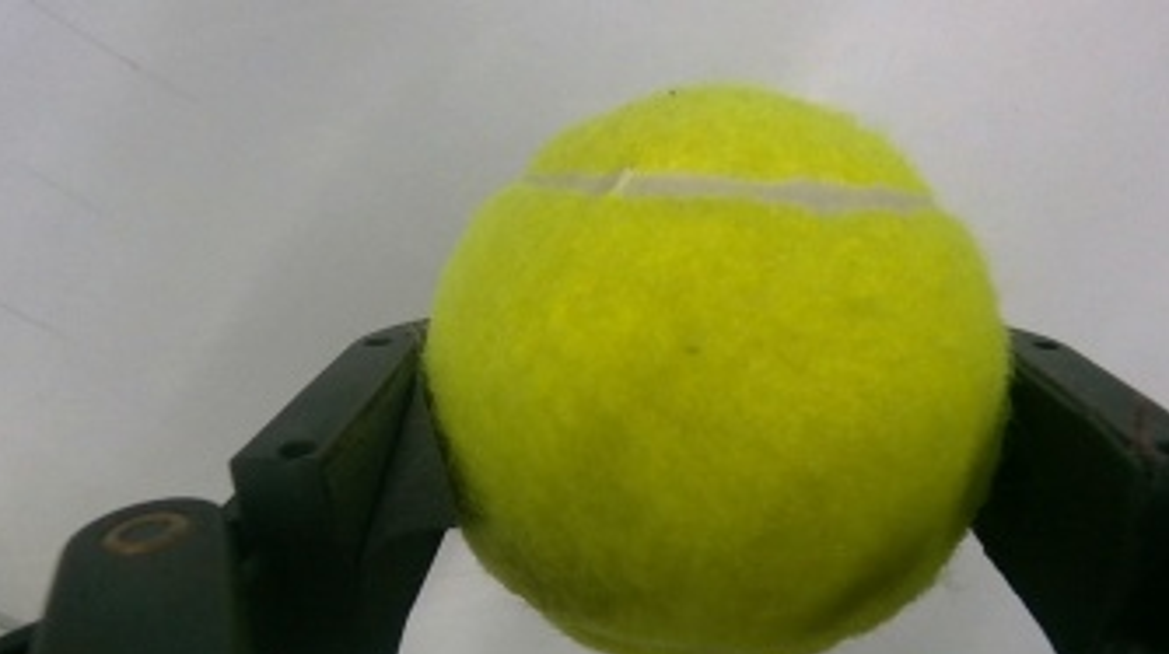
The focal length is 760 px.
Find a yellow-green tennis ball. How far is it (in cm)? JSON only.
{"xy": [719, 354], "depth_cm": 7.1}
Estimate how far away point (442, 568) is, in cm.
19.4
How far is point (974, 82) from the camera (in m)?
0.179
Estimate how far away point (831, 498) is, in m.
0.073
